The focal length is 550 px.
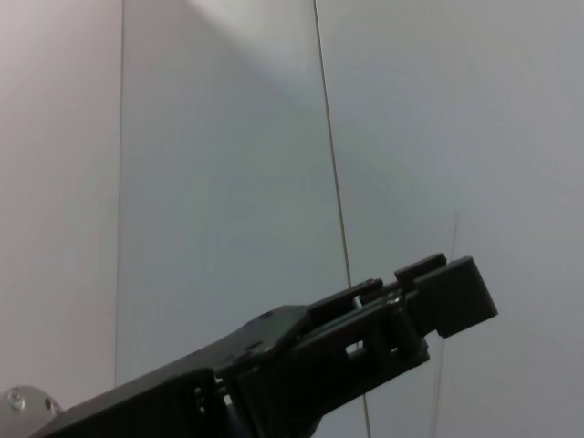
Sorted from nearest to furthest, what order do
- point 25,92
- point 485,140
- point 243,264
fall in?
point 485,140
point 243,264
point 25,92

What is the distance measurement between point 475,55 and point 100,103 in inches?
22.58

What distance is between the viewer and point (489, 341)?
47.1 centimetres

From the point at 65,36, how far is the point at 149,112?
6.48 inches

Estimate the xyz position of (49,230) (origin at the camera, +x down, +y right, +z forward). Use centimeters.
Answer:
(1.3, -32.8, 73.5)

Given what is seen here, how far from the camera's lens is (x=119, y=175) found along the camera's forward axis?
85.1 centimetres

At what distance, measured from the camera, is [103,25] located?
0.90 m

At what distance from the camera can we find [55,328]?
0.71 m

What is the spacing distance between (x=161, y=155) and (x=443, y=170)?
0.44 metres

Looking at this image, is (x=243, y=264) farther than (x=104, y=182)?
No

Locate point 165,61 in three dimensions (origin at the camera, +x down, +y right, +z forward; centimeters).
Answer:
(-24.4, -20.3, 85.2)

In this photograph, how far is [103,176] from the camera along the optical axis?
828 millimetres

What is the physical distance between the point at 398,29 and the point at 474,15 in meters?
0.08

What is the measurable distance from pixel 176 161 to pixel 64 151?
158mm

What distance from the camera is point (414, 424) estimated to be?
49.5 centimetres

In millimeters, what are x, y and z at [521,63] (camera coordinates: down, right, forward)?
(-144, 204, 510)

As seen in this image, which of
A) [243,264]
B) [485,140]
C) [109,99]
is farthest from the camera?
[109,99]

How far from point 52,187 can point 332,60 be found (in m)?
0.41

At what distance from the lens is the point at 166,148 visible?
80.1cm

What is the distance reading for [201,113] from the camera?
772mm

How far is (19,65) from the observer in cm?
75.9

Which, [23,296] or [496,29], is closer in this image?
[496,29]

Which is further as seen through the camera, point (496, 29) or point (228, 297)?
point (228, 297)
